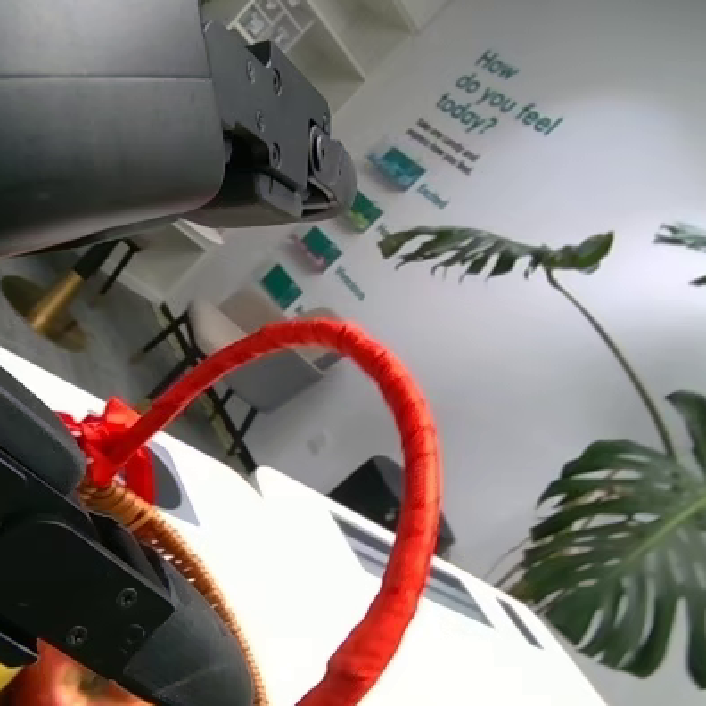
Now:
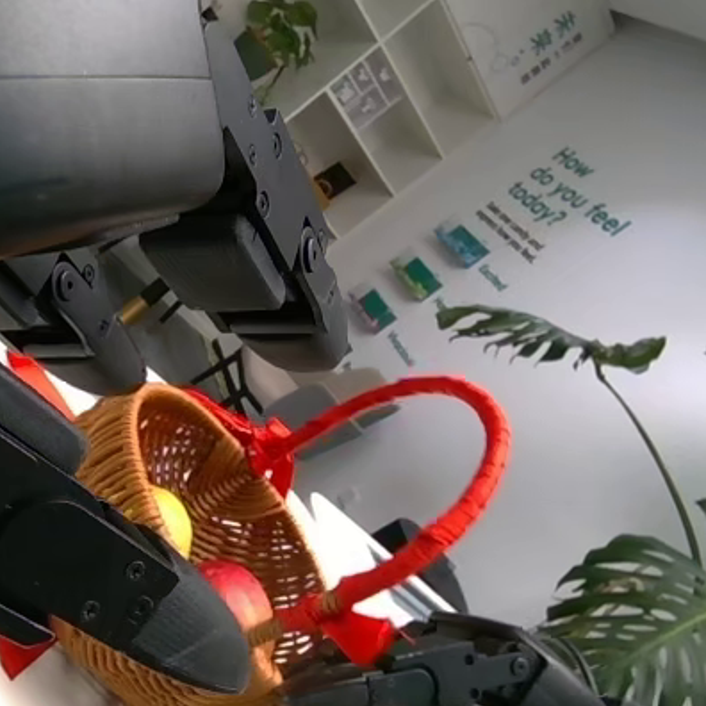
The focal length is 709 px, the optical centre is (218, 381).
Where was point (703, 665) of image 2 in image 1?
[692, 563]
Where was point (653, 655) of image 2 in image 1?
[642, 561]
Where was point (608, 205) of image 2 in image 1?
[538, 105]
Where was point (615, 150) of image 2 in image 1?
[538, 46]
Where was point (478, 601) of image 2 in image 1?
[462, 525]
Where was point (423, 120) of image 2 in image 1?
[340, 43]
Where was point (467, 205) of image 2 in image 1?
[397, 126]
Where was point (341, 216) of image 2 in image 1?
hidden
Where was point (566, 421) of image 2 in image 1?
[524, 332]
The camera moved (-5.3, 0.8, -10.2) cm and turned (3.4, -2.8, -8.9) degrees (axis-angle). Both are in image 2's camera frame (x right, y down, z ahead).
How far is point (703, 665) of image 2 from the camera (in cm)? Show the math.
Same point in image 1: (692, 563)
Lens distortion: too large to triangulate
Estimated depth ≈ 130.2 cm
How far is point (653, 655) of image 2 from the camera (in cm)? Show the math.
Same point in image 1: (642, 561)
Lens distortion: small
With the camera's turn undone = (642, 561) rotated by (-3.4, 2.8, 8.9) degrees = (661, 683)
Shift in y = 683 - 655 = 28 px
Pixels from centre = 683 - 381 = 302 px
Depth = (focal length * move down - pixels from centre * move ahead) / shift = (709 * 0.8 - 302 * (-10.2)) / 28 = (567.2 - (-3080.4)) / 28 = 3647.6 / 28 = 130.3 cm
